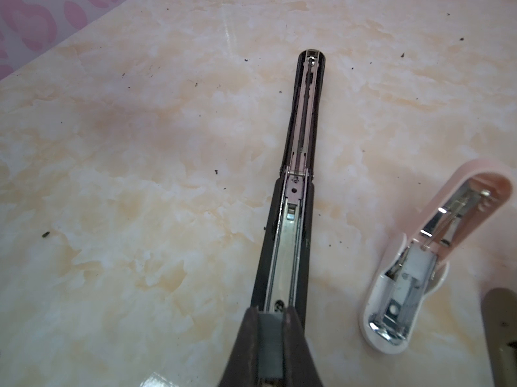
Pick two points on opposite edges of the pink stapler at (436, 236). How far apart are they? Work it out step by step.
True size ≈ 10.9 cm
Endpoints: (366, 340), (490, 160)
Apparent size = √((490 - 366)² + (340 - 160)²) = 219 px
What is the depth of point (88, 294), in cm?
15.2
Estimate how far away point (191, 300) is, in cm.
14.7
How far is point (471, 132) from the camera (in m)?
0.20
